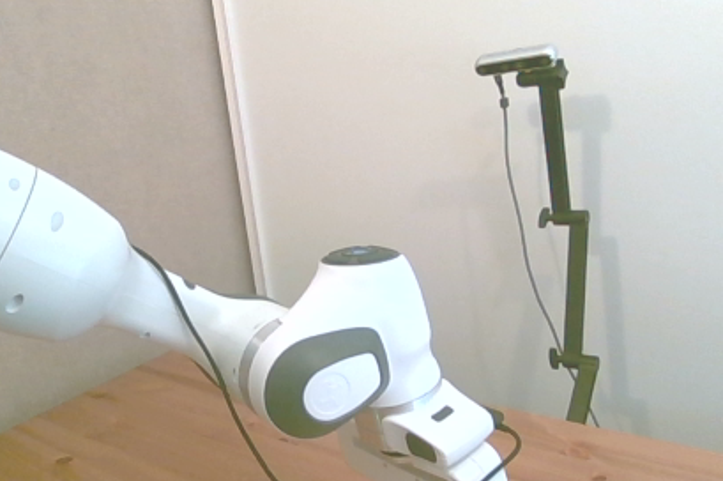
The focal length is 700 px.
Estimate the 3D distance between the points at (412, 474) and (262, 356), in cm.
20.1
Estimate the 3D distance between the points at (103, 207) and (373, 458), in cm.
37.7
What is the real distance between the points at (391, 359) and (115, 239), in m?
0.249
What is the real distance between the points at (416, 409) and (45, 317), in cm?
31.8
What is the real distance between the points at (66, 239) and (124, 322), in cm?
15.6
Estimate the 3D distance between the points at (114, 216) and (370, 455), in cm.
36.6
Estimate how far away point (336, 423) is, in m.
0.547
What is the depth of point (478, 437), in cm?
57.6
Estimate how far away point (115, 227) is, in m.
0.470
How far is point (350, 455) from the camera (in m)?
0.725
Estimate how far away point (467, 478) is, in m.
0.569
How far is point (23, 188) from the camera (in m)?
0.431
